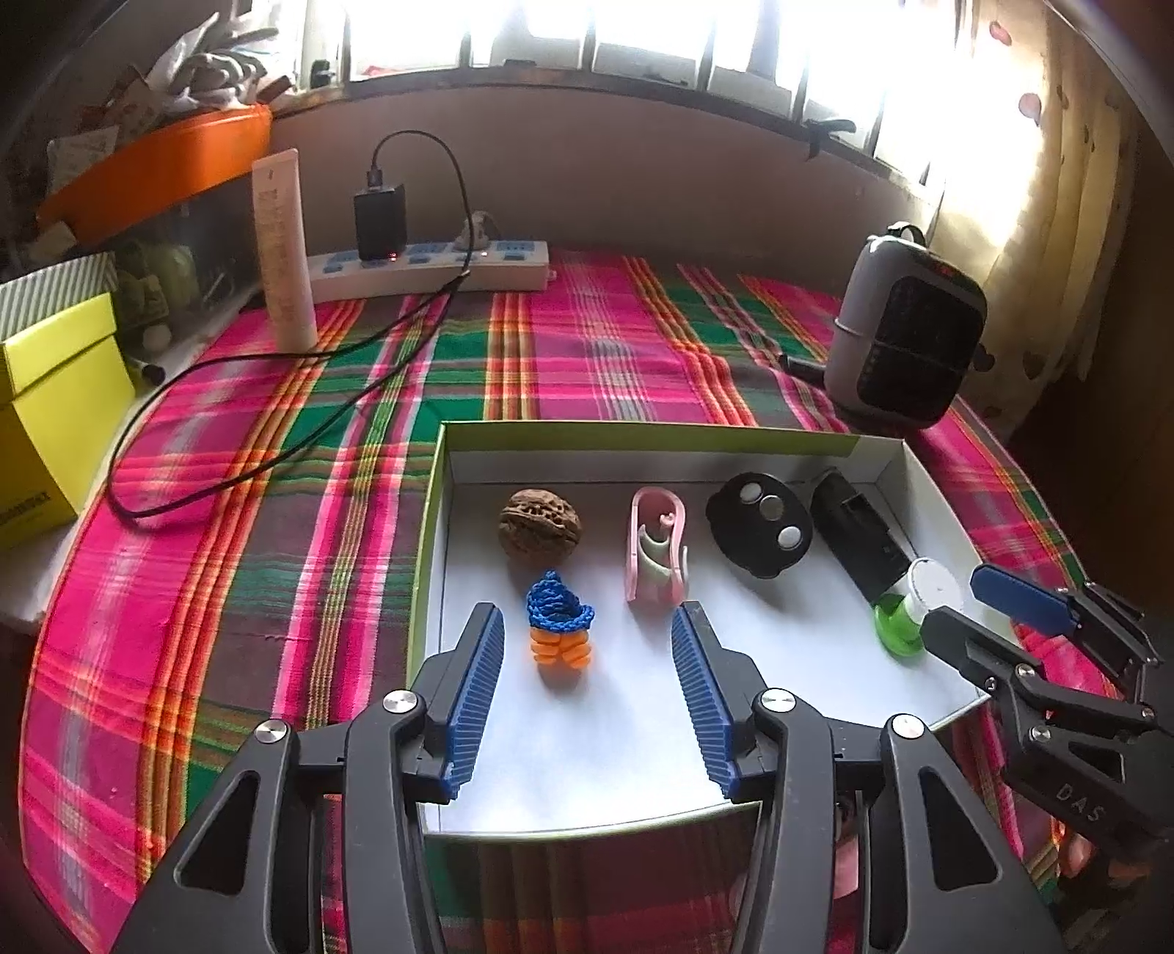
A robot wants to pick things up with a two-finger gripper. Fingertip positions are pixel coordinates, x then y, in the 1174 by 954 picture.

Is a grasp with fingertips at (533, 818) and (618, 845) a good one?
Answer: No

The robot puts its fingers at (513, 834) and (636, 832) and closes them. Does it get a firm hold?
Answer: No

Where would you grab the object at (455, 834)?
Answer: [[570, 793], [580, 872]]

